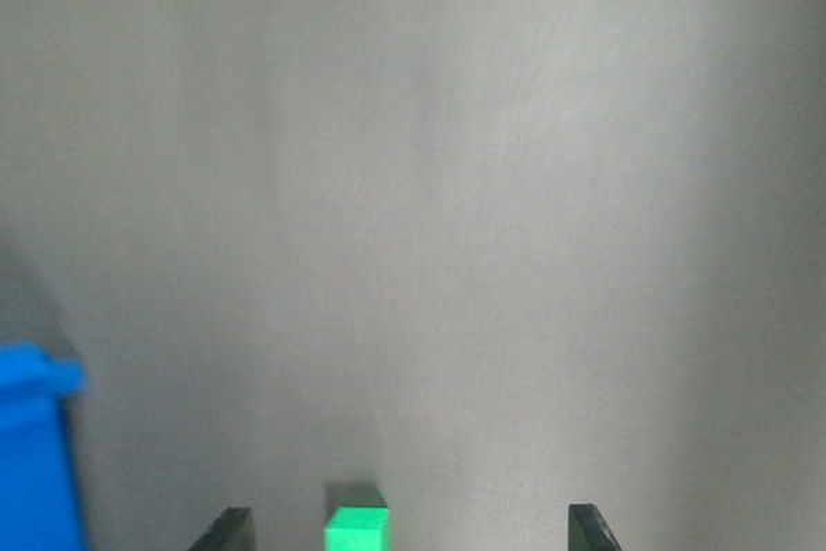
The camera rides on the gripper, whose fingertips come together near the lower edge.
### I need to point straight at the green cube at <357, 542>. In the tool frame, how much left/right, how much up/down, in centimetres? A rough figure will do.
5 left and 8 down

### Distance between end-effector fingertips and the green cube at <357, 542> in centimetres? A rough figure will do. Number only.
19

